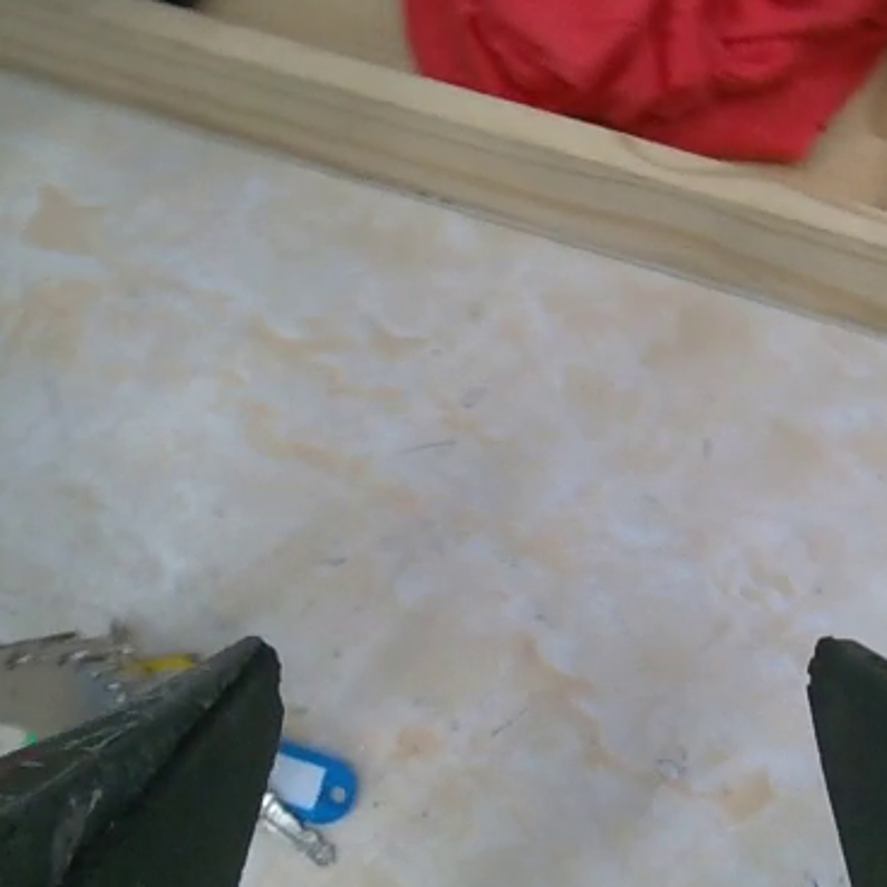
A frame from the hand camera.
[request] what's the forward distance to the red cloth at (707, 47) from the fingertips along the gripper's axis
Tell me briefly.
[reply] About 0.282m, forward only.
[request] The red cloth at (707, 47) is on the left or the right of the end effector? Tell me briefly.
[reply] Right.
